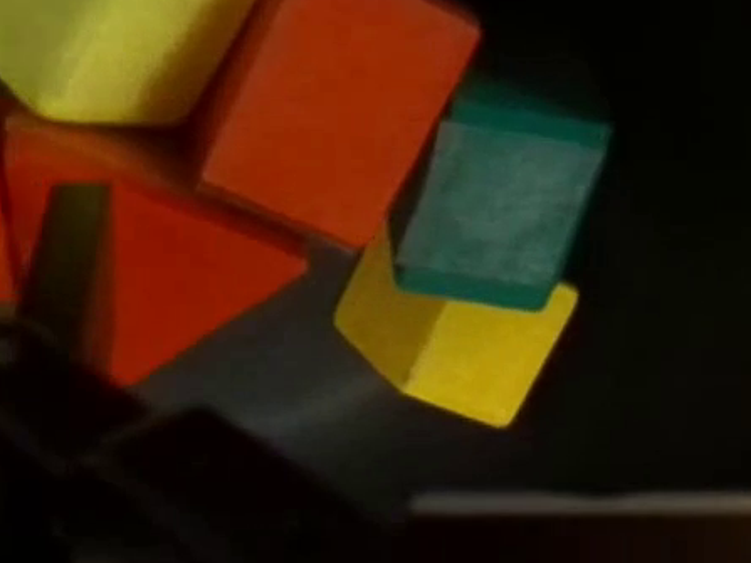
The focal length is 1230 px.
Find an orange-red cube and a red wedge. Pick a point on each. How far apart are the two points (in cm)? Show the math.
Orange-red cube: at (341, 96), depth: about 16.4 cm
Red wedge: at (189, 256), depth: about 16.6 cm
Difference in the image plane: about 3.0 cm
Depth difference = 16.6 - 16.4 = 0.2 cm
Total distance = sqrt(difference in the image plane^2 + depth difference^2) = sqrt(3.0^2 + 0.2^2) = 3.0 cm
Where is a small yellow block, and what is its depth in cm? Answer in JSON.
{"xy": [466, 358], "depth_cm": 19.7}
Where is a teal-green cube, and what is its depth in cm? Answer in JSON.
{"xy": [504, 205], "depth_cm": 17.5}
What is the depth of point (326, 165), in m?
0.17
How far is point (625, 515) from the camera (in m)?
0.10
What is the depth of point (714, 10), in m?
0.17
